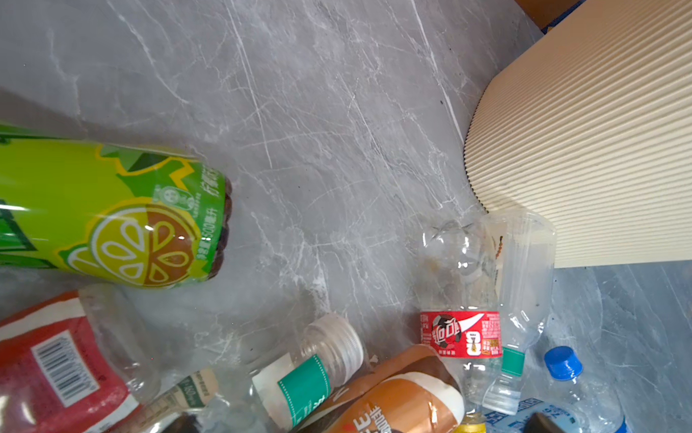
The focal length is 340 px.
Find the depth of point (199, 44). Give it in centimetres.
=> 26 cm
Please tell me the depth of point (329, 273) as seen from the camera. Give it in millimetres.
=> 261 mm
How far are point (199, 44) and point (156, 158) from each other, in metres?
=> 0.13 m
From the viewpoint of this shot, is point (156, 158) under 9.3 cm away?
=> no
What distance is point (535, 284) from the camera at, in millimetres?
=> 284 mm
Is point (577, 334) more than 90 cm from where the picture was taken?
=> no
